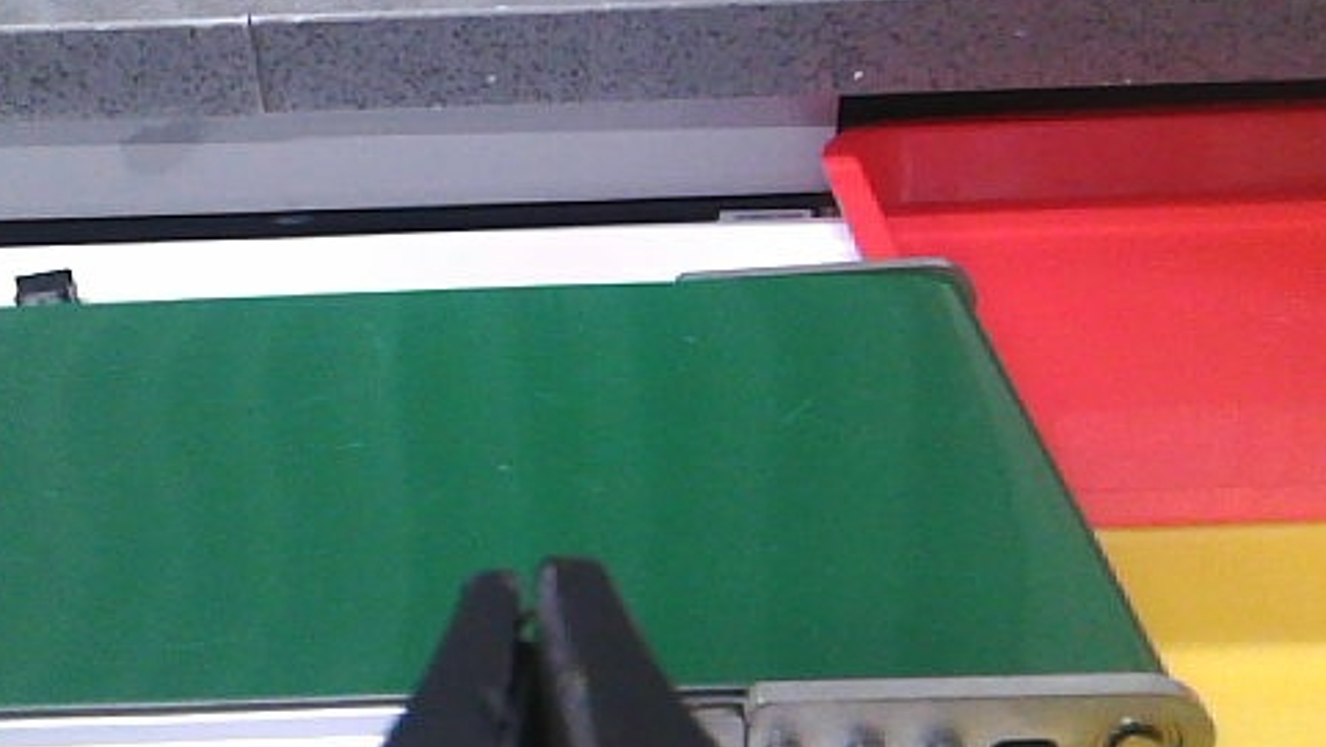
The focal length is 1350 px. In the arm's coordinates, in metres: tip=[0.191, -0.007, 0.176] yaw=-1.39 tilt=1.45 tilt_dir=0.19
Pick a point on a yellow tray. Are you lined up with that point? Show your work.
Yellow tray: pixel (1283, 718)
Where the gripper would land, going straight down: below the picture
Gap right in the picture: about 0.151 m
Gap up in the picture: about 0.142 m
Picture right, in the arm's axes = (cos(yaw), sin(yaw)) = (cos(-1.39), sin(-1.39)) = (0.180, -0.984)
Picture up, in the arm's axes = (-sin(yaw), cos(yaw)) = (0.984, 0.180)
Move = gap right * picture right + gap up * picture up = 0.151 * (0.180, -0.984) + 0.142 * (0.984, 0.180) = (0.167, -0.123) m
Target = tip + move = (0.191, -0.007) + (0.167, -0.123) = (0.358, -0.130) m
Length of the move = sqrt(0.167^2 + (-0.123)^2) = 0.207 m
Lined up (within 0.02 m)? 0.207 >= 0.02, so no
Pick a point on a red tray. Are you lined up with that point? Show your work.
Red tray: pixel (1142, 321)
Where the gripper would land, going straight down: below the picture
Gap right in the picture: about 0.189 m
Gap up in the picture: about 0.319 m
Picture right, in the arm's axes = (cos(yaw), sin(yaw)) = (cos(-1.39), sin(-1.39)) = (0.180, -0.984)
Picture up, in the arm's axes = (-sin(yaw), cos(yaw)) = (0.984, 0.180)
Move = gap right * picture right + gap up * picture up = 0.189 * (0.180, -0.984) + 0.319 * (0.984, 0.180) = (0.348, -0.129) m
Target = tip + move = (0.191, -0.007) + (0.348, -0.129) = (0.539, -0.136) m
Length of the move = sqrt(0.348^2 + (-0.129)^2) = 0.371 m
Lined up (within 0.02 m)? 0.371 >= 0.02, so no
